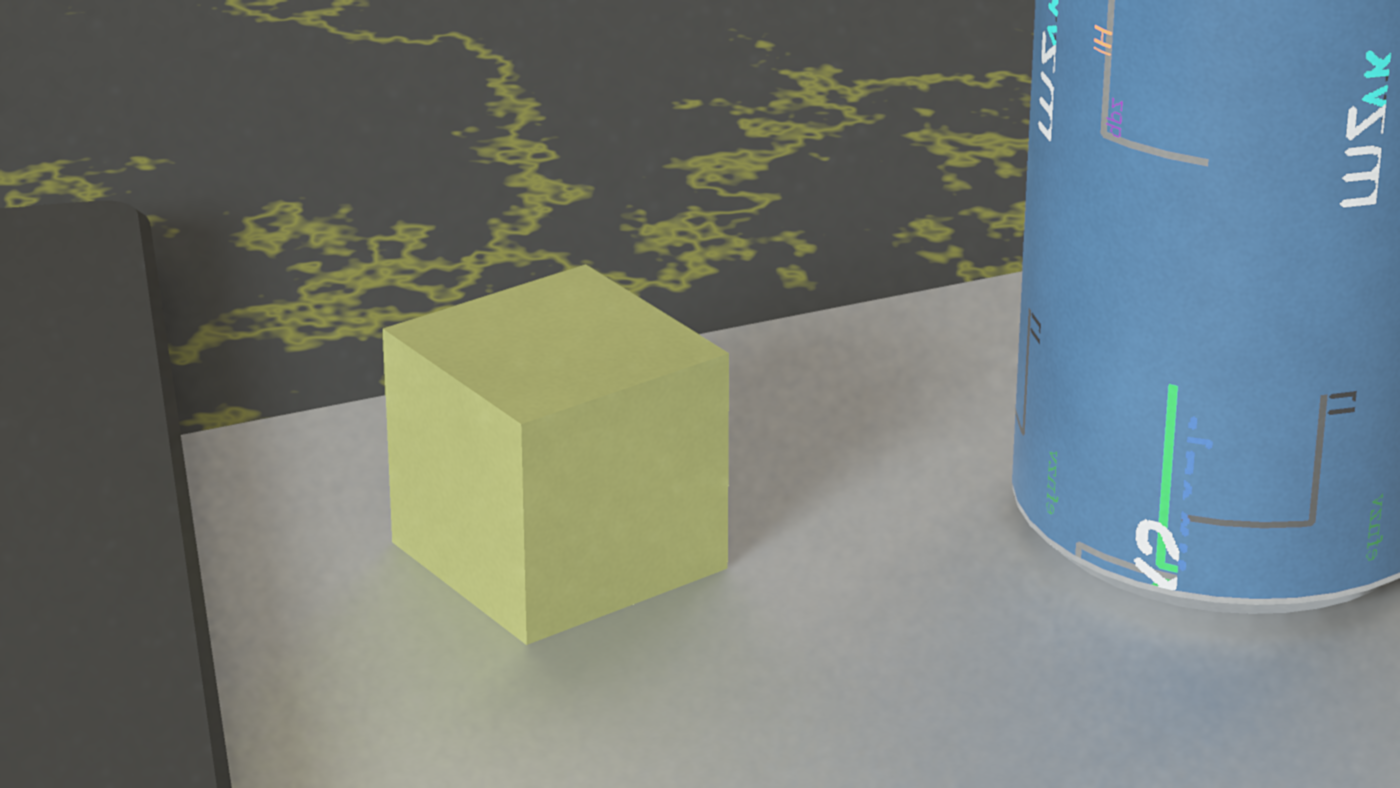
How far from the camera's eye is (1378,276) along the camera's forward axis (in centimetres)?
49.0

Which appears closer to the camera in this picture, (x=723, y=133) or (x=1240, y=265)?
(x=1240, y=265)

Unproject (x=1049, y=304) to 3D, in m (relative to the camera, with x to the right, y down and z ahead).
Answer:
(0.050, -0.013, 0.511)

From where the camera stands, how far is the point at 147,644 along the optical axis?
0.49 m

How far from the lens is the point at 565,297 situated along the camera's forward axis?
0.53m

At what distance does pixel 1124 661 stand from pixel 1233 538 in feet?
0.08

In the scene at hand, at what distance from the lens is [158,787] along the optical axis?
456 millimetres

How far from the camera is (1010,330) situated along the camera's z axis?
1.956 ft

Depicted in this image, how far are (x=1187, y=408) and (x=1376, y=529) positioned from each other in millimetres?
35

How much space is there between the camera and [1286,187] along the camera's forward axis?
0.48 meters

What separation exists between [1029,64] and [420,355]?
0.727ft

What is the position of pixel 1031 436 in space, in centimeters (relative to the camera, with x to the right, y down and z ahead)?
(4.9, 0.6, 52.5)

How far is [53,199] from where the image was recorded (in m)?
0.64

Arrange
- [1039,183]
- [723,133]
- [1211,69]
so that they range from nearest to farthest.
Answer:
1. [1211,69]
2. [1039,183]
3. [723,133]

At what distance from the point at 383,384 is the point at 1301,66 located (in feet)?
0.57

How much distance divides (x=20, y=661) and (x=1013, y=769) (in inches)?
5.29

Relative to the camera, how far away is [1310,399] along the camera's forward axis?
49.6cm

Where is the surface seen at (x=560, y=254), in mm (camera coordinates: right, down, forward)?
(-24, -24, 622)

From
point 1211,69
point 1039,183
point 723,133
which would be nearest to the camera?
point 1211,69

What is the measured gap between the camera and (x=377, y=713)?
49.3cm

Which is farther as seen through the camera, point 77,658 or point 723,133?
point 723,133
